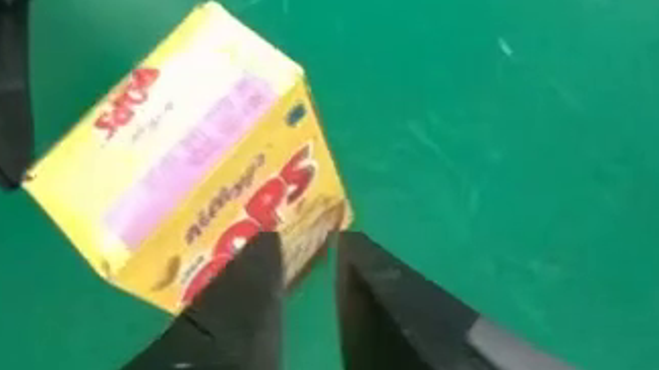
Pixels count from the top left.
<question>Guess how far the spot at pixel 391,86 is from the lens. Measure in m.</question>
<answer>0.303 meters</answer>
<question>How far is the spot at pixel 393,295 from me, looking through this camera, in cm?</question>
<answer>8.2 centimeters</answer>
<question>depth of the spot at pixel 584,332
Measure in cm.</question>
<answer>25.8 centimeters</answer>
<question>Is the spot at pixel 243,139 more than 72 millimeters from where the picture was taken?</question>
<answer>yep</answer>
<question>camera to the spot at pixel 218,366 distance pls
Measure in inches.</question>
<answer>2.5 inches</answer>
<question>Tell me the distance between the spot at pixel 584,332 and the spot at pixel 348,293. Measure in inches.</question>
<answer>7.6 inches</answer>
